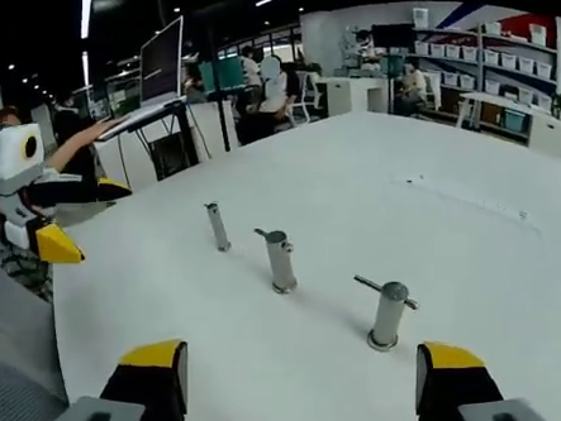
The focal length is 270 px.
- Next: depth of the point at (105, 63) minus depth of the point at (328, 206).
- 3.31 meters.
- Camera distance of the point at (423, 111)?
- 3.86 meters.
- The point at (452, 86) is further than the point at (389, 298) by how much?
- 3.76 meters.
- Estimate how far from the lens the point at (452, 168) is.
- 0.48 meters.
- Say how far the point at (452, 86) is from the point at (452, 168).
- 5.05 meters.
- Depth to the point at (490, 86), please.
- 3.29 meters.
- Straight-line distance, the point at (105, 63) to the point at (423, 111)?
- 5.81 meters.
